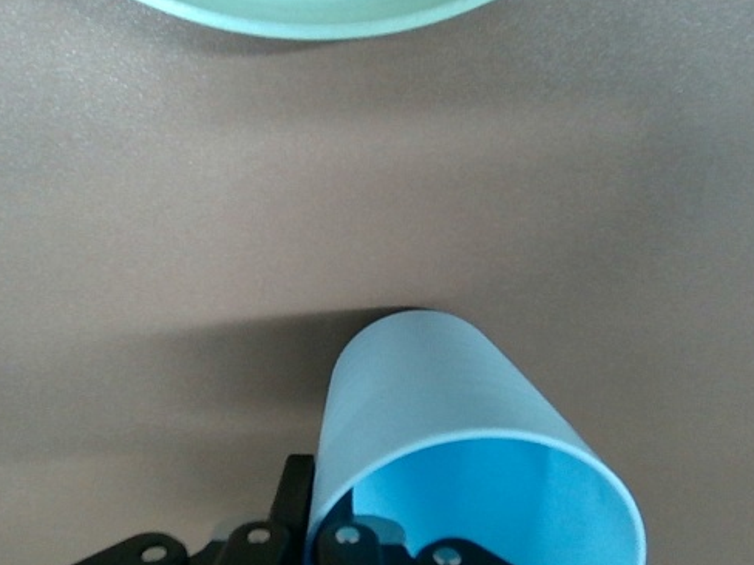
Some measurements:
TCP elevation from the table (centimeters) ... 4.7
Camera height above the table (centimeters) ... 17.8
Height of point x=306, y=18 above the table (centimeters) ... 2.2
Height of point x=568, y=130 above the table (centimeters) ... 0.0
